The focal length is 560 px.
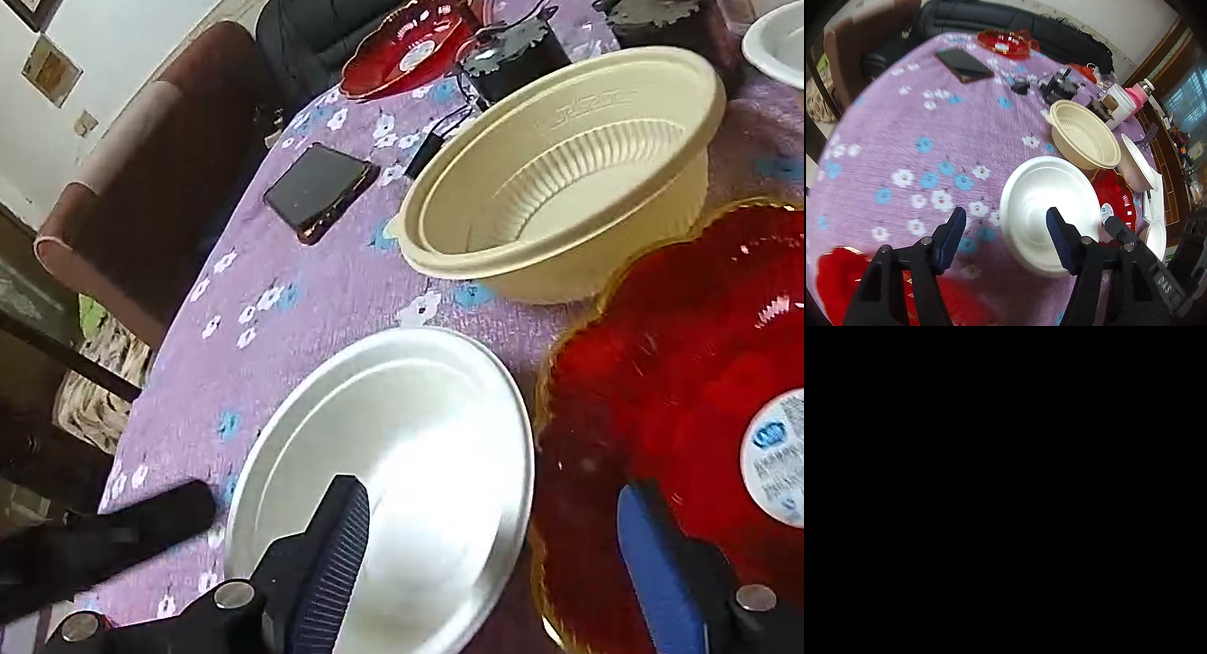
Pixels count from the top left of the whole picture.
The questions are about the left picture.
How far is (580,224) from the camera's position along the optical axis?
6.03 inches

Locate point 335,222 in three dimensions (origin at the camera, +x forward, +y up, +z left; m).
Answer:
(0.405, 0.077, 0.051)

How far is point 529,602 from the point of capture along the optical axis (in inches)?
6.20

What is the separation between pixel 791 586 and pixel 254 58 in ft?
6.22

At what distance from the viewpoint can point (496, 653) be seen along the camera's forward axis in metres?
0.15

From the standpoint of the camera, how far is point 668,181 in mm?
145

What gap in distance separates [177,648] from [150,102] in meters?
1.61

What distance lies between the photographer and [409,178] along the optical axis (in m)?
0.37

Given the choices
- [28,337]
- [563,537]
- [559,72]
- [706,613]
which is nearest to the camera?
[706,613]

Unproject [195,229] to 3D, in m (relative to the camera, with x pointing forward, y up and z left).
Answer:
(1.429, 0.262, 0.571)

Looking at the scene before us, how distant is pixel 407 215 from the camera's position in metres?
0.24

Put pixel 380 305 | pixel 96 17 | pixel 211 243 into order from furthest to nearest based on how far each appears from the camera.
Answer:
pixel 96 17 → pixel 211 243 → pixel 380 305

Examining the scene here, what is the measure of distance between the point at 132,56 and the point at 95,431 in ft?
5.11

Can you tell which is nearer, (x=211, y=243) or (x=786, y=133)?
(x=786, y=133)

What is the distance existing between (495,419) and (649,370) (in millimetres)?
56

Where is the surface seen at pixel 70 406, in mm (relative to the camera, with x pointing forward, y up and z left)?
(2128, -334, 1493)

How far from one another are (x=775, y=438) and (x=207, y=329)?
405 mm

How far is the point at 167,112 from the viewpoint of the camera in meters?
1.37

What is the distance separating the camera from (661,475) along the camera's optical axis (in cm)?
15.2

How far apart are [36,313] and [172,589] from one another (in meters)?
3.21

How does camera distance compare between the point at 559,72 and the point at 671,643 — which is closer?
the point at 671,643

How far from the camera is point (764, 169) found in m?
0.18

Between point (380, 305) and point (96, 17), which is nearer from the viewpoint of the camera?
point (380, 305)
